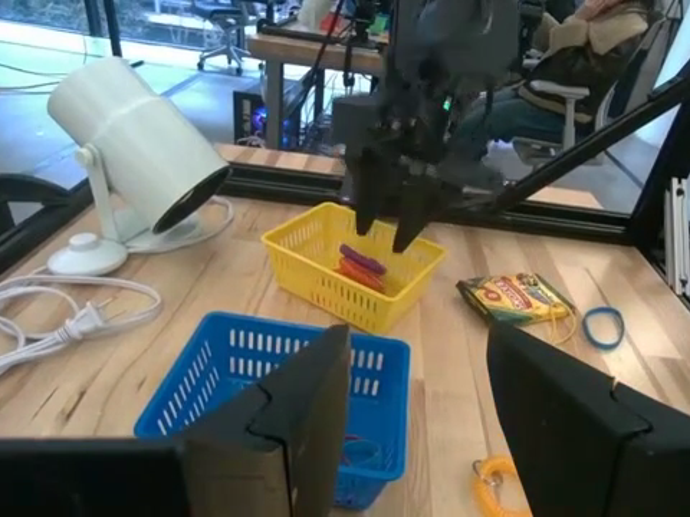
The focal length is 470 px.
camera-nearest of the spot at (496, 35) and the spot at (263, 325): The spot at (496, 35).
the spot at (377, 263) camera range: 48.2 centimetres.
the spot at (538, 490) depth from viewpoint: 7.9 centimetres.
